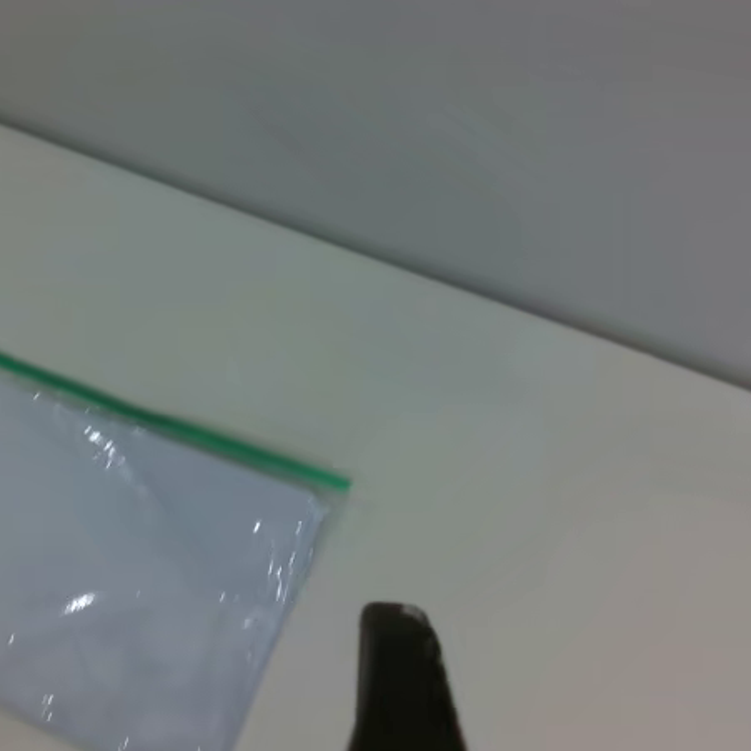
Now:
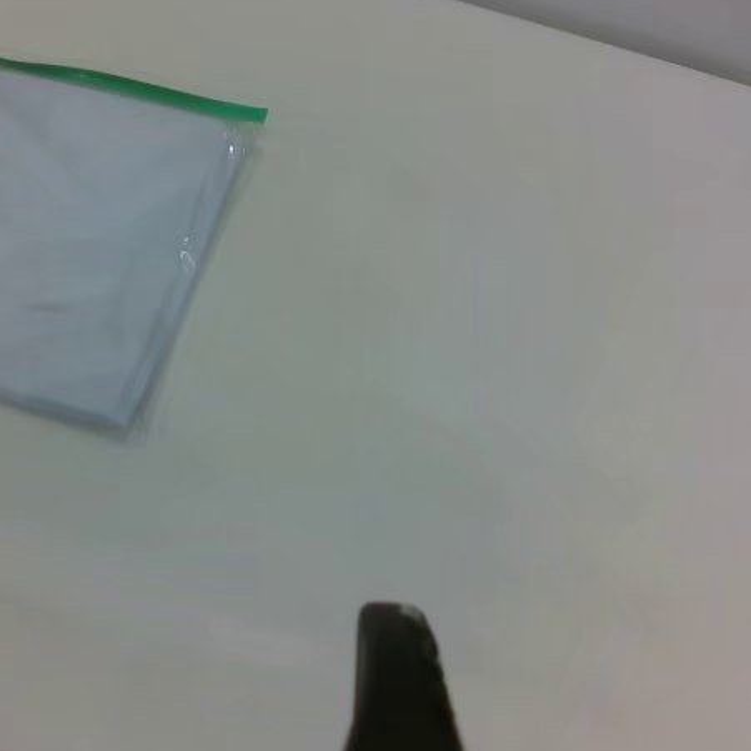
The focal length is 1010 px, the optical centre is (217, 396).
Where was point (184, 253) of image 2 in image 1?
[264, 618]
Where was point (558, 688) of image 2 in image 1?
out of view
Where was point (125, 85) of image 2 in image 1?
[231, 438]
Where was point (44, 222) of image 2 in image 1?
[151, 580]
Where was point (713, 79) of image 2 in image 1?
out of view
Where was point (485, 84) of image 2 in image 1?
[559, 443]
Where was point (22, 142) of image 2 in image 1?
[140, 496]
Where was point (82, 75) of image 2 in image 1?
[196, 427]
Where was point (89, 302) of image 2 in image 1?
[180, 665]
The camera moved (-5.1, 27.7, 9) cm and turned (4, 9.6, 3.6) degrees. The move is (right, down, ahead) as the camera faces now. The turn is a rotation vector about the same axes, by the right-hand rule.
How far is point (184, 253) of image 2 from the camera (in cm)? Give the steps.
In image 1: (264, 618)
Lens distortion: small
Without the rotation = (264, 618) rotated by (-4, -9.6, -3.6) degrees = (110, 697)
Shift in y = 697 − 253 = 444 px
Pixels from centre = 697 − 396 = 301 px
Depth = (focal length × move down − pixels from centre × move ahead) / shift = (1010 × 27.7 − 301 × 9) / 444 = (27977 − 2709) / 444 = 25268 / 444 = 56.9 cm
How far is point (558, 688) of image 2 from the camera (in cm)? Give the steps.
In image 1: out of view, so can't triangulate
Depth by eye ≈ 46.3 cm
